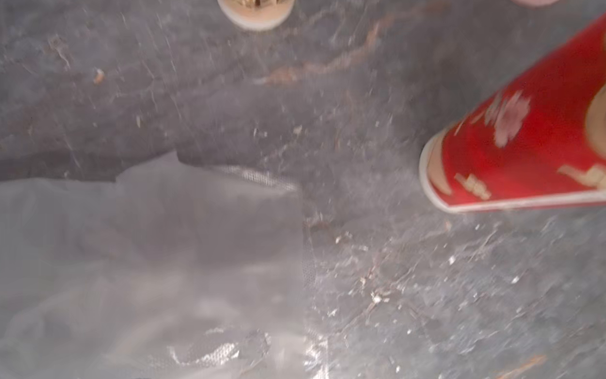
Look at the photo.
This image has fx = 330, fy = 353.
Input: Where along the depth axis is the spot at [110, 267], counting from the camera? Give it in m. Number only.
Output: 0.196
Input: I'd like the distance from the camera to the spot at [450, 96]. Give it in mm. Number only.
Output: 265
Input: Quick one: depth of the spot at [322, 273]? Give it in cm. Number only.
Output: 22.3
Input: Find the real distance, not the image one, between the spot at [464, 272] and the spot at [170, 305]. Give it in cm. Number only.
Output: 20.8
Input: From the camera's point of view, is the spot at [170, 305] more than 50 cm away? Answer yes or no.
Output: No
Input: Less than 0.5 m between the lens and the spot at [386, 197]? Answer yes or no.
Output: Yes
